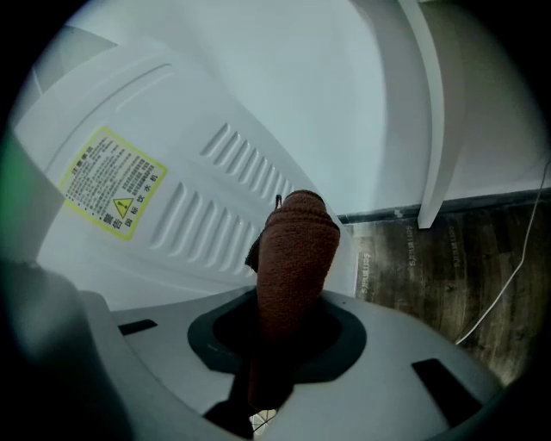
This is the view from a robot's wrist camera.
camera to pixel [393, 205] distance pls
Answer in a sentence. Pixel [393, 205] appears at a camera distance of 41.2 centimetres.
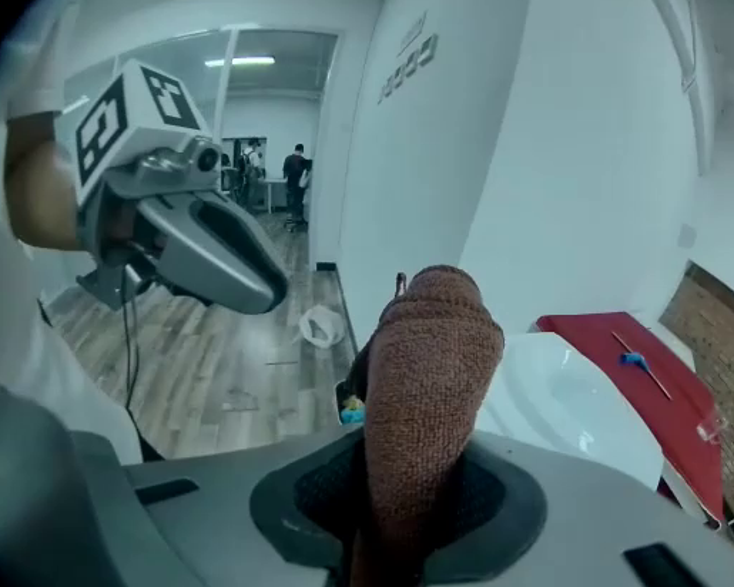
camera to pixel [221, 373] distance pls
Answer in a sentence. Pixel [221, 373] appears at a camera distance of 107.0 centimetres.
